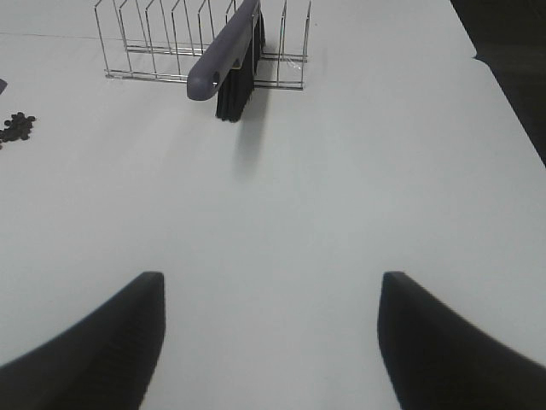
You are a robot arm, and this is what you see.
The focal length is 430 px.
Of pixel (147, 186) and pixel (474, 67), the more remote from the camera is pixel (474, 67).
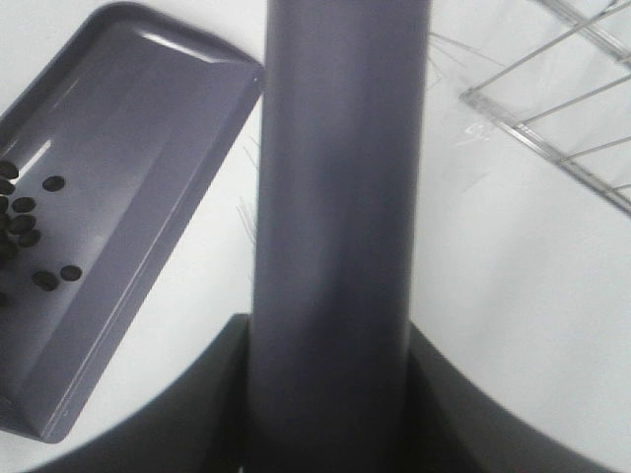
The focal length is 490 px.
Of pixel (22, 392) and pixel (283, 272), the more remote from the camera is pixel (22, 392).
